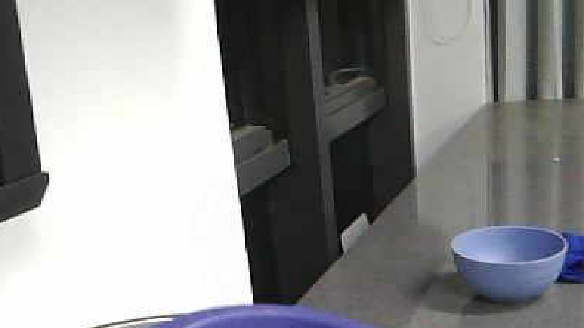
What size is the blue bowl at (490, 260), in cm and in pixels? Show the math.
True size ≈ 12.7 cm
Edges: (456, 265), (562, 265)
Size in the image = 562 - 456 = 106 px
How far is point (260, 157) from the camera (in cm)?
158.5
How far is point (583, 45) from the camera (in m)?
2.19
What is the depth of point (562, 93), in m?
2.29
